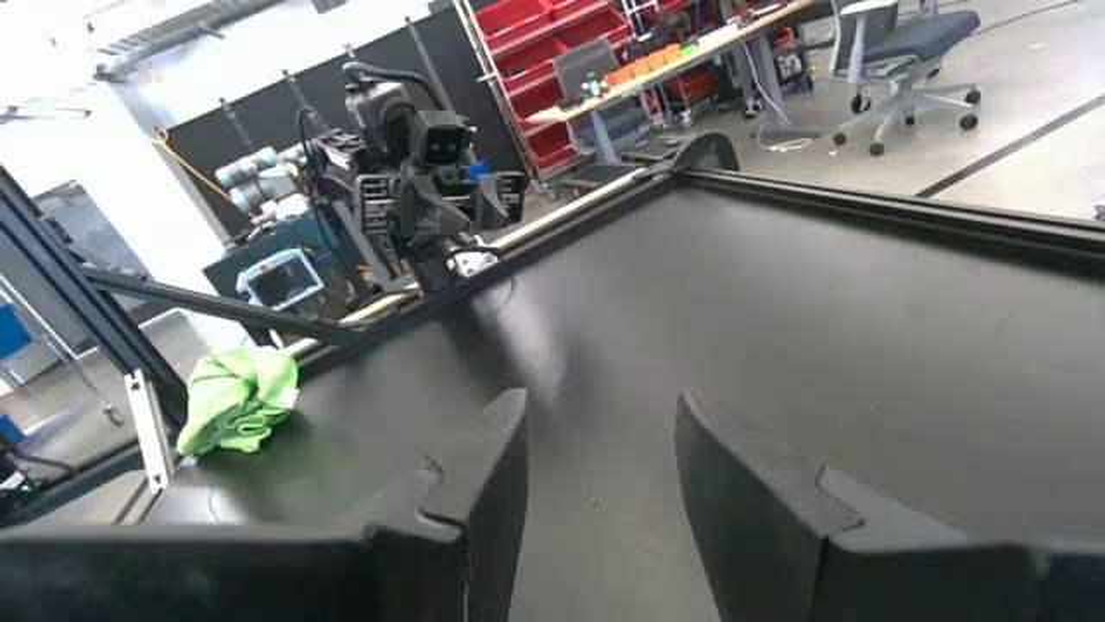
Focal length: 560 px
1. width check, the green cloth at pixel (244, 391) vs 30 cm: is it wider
No.
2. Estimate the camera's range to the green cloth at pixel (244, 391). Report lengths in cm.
61.4 cm.
